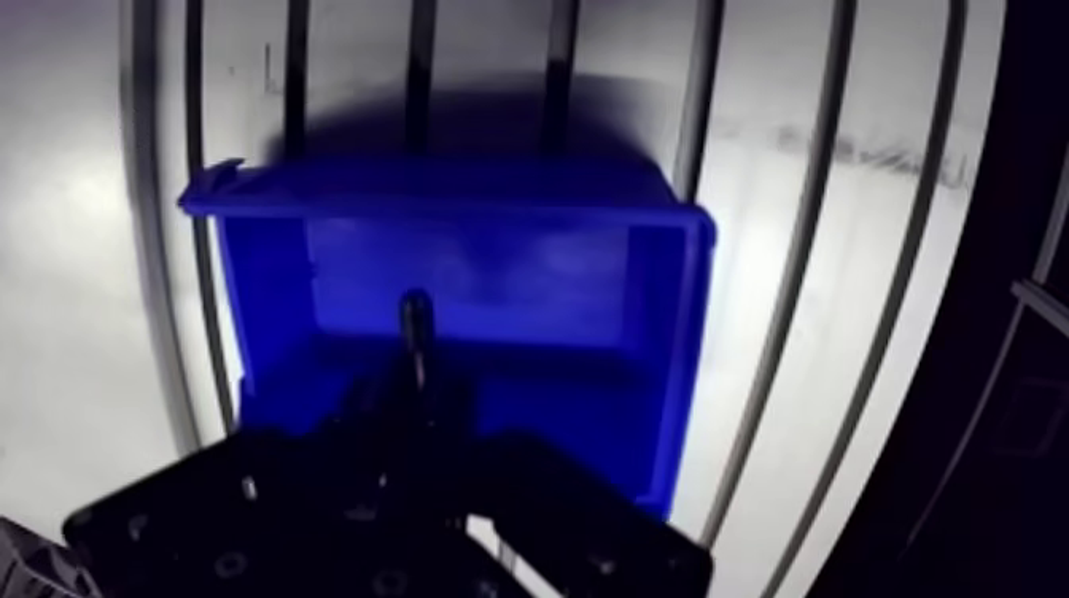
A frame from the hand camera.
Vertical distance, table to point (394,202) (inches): 2.5
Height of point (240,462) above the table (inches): 4.9
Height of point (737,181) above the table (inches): 0.0
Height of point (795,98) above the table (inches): 0.0
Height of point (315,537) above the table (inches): 5.9
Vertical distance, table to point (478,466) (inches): 4.4
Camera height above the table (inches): 8.4
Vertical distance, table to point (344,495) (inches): 5.4
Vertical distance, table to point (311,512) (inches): 5.6
